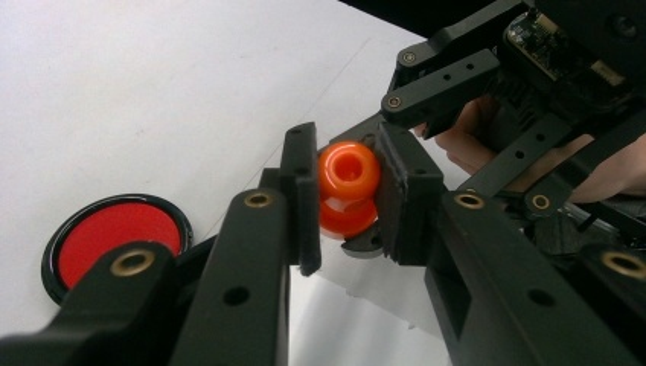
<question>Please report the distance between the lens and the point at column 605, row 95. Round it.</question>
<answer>around 11 cm</answer>
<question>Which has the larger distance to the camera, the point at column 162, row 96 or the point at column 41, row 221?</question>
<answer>the point at column 162, row 96</answer>
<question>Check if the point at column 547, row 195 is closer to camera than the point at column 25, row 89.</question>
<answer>yes</answer>
